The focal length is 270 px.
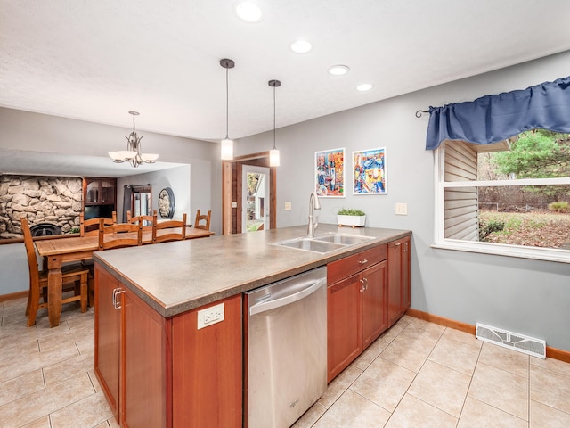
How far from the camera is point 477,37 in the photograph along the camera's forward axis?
1810mm

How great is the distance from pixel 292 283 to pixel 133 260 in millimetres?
925

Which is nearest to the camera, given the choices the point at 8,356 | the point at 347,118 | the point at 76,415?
the point at 76,415

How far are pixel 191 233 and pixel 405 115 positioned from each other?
3.00 meters

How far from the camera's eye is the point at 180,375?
0.97 metres

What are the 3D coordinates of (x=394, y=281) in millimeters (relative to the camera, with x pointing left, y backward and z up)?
(-1000, -2473, -616)

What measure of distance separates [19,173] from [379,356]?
21.1 feet

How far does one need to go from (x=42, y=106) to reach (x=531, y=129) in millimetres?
4692

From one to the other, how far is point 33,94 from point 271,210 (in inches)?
117

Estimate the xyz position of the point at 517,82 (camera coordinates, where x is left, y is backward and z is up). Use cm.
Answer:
(-187, -217, 105)

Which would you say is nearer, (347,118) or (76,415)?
(76,415)

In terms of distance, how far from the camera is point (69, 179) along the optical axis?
5.83 m

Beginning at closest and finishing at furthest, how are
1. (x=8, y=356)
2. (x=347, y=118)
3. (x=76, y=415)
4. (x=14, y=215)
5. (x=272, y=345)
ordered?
(x=272, y=345), (x=76, y=415), (x=8, y=356), (x=347, y=118), (x=14, y=215)

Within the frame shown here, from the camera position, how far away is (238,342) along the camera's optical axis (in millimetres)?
1140

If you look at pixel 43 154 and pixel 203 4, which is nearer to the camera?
pixel 203 4

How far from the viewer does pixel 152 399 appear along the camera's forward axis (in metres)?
1.06

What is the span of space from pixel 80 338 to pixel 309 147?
3186 mm

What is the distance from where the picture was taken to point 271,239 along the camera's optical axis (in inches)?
91.5

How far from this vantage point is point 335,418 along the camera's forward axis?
1.53m

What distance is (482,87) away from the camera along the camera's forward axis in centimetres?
234

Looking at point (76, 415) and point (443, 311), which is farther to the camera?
point (443, 311)

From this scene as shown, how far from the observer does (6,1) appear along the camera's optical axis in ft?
4.73

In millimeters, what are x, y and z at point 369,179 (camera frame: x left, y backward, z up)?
(-953, -3057, 388)
